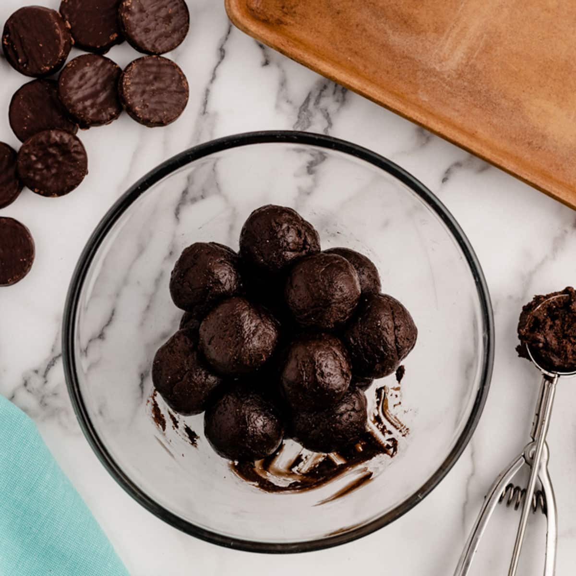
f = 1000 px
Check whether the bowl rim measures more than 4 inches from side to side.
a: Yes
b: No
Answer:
a
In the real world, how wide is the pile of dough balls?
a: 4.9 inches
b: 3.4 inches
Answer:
a
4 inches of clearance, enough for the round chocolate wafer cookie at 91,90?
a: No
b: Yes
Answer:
b
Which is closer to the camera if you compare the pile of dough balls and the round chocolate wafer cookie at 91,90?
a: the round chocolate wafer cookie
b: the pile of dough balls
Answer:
b
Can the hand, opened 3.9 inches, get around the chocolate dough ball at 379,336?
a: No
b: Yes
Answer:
b
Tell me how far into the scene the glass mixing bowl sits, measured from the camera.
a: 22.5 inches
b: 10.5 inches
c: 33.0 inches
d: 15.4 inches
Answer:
a
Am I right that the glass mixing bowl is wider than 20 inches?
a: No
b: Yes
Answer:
a
